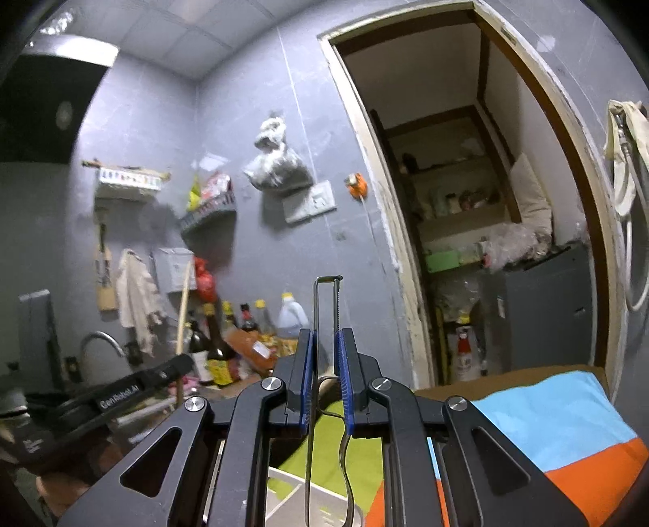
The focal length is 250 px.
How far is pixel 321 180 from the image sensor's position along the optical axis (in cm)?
71.6

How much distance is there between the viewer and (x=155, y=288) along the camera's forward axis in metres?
0.726

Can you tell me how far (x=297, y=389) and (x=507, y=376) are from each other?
450mm

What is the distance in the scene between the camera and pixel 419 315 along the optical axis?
63.1cm

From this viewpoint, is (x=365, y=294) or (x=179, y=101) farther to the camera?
(x=179, y=101)

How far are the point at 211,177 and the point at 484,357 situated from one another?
177.8cm

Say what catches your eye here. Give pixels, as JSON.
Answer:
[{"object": "metal peeler", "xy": [327, 299]}, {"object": "bright patterned cloth", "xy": [548, 417]}]

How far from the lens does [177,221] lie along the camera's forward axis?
88.0 centimetres

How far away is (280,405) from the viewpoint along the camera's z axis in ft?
0.249

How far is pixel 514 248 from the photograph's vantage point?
857 mm

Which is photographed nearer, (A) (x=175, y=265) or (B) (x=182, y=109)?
(A) (x=175, y=265)

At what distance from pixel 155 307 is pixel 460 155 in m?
2.128

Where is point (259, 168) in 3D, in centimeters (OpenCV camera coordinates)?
(-19.1, -31.5, 70.2)

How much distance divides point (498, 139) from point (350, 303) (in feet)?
5.615

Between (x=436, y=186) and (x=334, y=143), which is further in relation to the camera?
(x=436, y=186)

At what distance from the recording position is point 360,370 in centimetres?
9.0

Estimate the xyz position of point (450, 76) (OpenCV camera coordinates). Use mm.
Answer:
(984, -1491, 1282)

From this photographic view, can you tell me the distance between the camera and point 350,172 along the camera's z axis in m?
0.678
